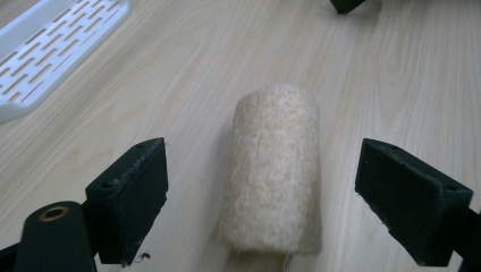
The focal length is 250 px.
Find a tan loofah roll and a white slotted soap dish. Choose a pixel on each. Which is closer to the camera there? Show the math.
Tan loofah roll: pixel (269, 222), depth ≈ 9.7 cm
White slotted soap dish: pixel (52, 36), depth ≈ 21.4 cm
Compare the depths: 9.7 < 21.4
Answer: tan loofah roll
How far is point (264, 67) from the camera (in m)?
0.201
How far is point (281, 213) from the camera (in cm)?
9.9
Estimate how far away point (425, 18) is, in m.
0.231
